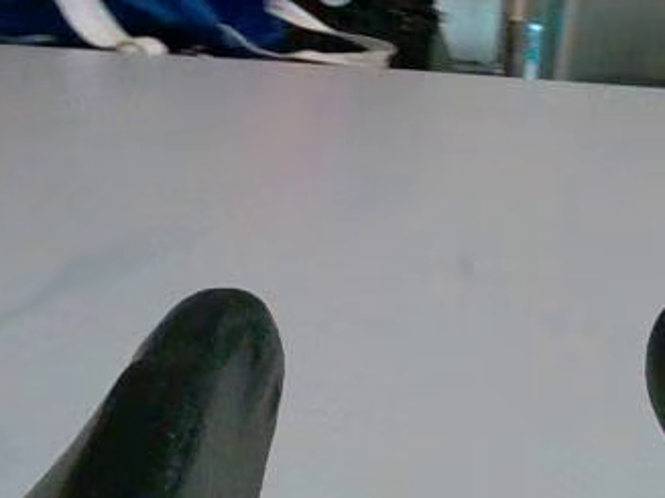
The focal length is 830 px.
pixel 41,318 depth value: 12 inches
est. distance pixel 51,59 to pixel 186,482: 29 inches
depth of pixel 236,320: 4 inches
